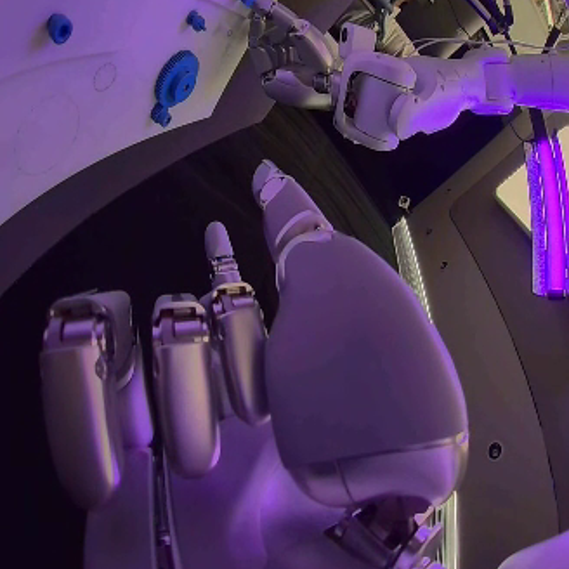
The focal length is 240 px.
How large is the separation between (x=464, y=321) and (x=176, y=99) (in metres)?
1.908

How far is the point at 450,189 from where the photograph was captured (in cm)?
220.7

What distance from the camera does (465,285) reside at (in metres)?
1.542

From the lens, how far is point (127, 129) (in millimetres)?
206

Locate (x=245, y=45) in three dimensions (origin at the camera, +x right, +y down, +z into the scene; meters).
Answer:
(-0.060, -0.295, 0.286)

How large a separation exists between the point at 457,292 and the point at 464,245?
0.431 m

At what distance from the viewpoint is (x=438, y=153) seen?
87.85 inches

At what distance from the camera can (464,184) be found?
2071mm

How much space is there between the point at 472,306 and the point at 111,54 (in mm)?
2028

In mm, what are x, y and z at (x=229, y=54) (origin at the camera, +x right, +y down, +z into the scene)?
(-80, -269, 273)

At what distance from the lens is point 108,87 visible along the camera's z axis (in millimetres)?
141

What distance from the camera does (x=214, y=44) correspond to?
22.6 cm

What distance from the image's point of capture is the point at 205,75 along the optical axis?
0.875ft

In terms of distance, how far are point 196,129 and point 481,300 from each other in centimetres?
192.0

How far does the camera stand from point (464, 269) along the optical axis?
5.309 feet

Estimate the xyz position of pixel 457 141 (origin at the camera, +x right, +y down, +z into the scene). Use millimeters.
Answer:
(2049, -1329, 2121)

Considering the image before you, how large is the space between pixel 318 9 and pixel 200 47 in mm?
341
